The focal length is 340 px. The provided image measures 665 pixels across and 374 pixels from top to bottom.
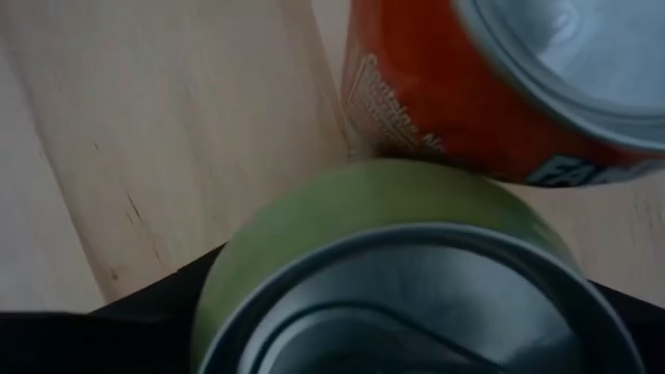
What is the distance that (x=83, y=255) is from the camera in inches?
6.42

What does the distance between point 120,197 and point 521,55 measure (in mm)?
176

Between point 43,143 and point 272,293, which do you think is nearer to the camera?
point 272,293

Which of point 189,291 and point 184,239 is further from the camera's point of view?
point 184,239

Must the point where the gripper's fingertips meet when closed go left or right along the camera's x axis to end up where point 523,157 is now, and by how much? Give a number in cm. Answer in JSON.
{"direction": "right", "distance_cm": 1.6}

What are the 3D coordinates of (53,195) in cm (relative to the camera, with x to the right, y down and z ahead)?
(-13.5, 0.3, 16.0)

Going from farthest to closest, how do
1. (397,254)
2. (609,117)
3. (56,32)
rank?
1. (56,32)
2. (397,254)
3. (609,117)

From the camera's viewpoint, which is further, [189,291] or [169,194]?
[169,194]

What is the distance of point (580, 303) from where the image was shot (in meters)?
0.063

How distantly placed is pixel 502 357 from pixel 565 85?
0.050m

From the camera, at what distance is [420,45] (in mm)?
44

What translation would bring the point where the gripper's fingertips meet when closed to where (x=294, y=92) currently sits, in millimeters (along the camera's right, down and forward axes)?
(-29, -64, 45)

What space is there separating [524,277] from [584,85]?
1.48 inches

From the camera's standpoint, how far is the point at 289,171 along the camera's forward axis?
0.159 meters

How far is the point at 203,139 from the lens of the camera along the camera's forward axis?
0.515 ft

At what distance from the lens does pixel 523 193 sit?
16.2cm

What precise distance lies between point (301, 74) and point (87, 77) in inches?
3.88

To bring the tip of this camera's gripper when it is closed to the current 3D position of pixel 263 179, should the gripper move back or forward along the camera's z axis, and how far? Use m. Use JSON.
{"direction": "forward", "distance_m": 0.050}

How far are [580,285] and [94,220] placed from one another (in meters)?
0.190

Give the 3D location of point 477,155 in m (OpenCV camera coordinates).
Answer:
(0.022, -0.006, 0.053)

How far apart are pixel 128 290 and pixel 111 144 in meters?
0.072

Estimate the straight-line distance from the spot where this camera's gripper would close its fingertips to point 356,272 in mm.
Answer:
52

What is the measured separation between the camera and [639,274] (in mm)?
168

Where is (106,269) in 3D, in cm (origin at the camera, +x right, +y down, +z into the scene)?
(-11.2, 3.9, 16.4)

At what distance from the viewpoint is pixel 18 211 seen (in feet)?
0.526

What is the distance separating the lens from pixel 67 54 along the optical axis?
15.2 cm

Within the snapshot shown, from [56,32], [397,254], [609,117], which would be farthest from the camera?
[56,32]
